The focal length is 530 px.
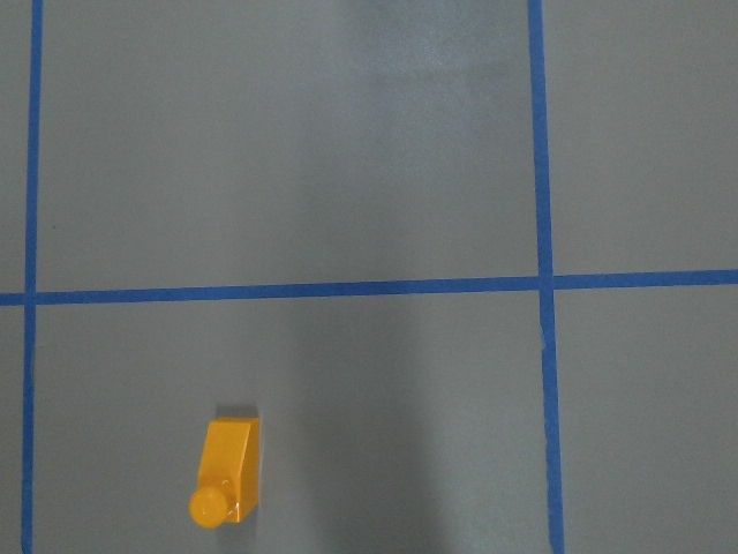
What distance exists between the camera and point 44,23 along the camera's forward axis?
0.438 m

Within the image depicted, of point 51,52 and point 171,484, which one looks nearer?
point 171,484

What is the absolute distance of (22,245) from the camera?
0.431 meters

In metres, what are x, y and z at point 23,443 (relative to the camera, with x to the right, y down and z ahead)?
(-0.275, 0.134, 0.422)

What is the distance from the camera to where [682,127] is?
14.64 inches

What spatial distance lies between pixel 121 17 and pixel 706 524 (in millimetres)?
574

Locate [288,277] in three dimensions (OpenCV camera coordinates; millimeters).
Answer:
(-62, 2, 402)

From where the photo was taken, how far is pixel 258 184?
409 millimetres

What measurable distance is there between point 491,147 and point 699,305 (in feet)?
0.590

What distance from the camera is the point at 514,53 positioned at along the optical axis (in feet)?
1.277

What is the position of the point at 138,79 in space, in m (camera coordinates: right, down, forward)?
(-0.185, -0.157, 0.425)

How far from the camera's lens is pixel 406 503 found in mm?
383

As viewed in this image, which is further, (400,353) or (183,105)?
(183,105)

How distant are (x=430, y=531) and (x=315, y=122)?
1.021ft

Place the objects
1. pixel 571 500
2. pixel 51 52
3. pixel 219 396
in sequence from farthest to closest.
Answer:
pixel 51 52
pixel 219 396
pixel 571 500

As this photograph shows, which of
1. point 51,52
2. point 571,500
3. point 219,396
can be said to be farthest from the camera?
point 51,52

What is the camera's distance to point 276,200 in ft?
1.334

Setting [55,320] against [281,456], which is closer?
[281,456]

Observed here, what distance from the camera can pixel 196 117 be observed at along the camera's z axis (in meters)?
0.418

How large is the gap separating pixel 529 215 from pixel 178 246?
266mm

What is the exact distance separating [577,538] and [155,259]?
37.0 centimetres

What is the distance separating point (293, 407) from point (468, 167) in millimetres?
219

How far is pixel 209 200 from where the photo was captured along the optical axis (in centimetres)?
41.3
